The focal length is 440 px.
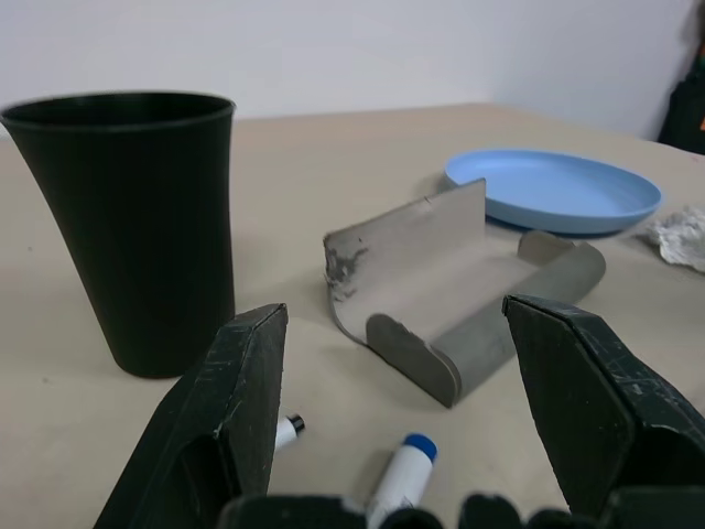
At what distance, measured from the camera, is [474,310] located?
245mm

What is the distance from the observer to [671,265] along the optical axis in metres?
0.305

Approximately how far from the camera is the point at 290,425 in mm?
172

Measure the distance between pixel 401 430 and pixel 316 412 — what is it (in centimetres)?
3.6

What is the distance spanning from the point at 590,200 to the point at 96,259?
409 mm

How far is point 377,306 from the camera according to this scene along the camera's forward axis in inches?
9.52

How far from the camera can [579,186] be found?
1.441ft

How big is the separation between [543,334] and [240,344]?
0.059 meters

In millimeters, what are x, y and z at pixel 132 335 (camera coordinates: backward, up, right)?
(-183, -29, -93)

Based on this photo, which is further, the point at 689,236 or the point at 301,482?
the point at 689,236

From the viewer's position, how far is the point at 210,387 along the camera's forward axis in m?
0.066

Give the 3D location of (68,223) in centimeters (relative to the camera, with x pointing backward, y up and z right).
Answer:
(-15.5, 1.6, -10.2)

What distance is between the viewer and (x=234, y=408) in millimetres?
63

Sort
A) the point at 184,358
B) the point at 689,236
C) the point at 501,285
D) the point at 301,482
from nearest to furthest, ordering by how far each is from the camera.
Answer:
the point at 301,482, the point at 184,358, the point at 501,285, the point at 689,236

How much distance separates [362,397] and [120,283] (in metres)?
0.110

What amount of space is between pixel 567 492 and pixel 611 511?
3.0 cm

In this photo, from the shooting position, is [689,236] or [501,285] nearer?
[501,285]

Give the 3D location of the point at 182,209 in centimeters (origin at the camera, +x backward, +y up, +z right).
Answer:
(-16.5, 2.2, -6.5)

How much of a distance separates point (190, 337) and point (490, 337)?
137mm

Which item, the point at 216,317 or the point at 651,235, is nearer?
the point at 216,317

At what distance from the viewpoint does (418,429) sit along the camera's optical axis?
0.177 metres

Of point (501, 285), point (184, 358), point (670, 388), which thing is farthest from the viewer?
point (501, 285)

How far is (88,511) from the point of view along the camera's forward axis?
143mm
